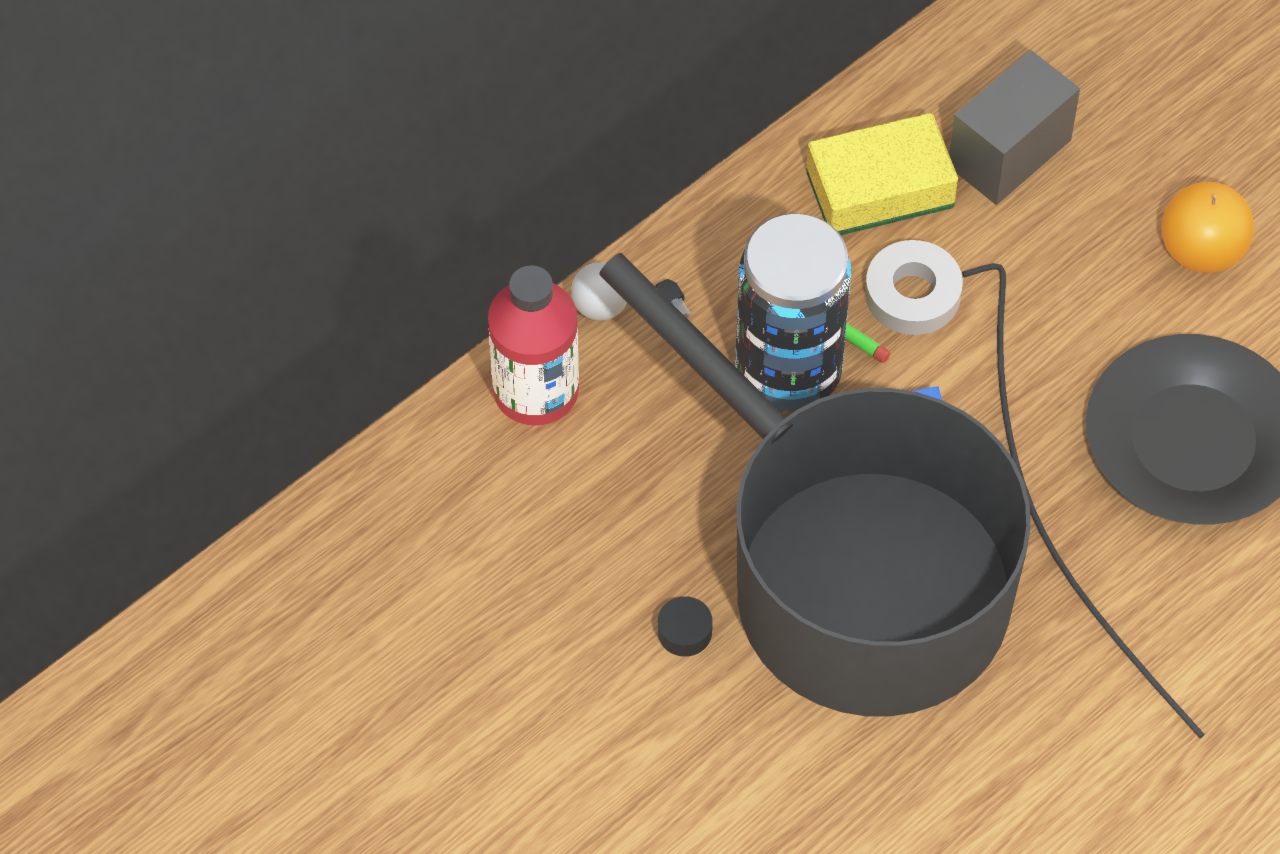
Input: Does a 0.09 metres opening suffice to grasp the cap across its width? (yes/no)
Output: Yes.
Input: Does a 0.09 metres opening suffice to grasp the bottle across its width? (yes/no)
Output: Yes.
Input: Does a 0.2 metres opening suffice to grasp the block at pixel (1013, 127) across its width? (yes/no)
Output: Yes.
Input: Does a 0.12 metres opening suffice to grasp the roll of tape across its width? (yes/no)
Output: Yes.
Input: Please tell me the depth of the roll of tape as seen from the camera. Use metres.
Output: 2.74
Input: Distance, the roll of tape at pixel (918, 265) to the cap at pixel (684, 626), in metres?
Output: 0.35
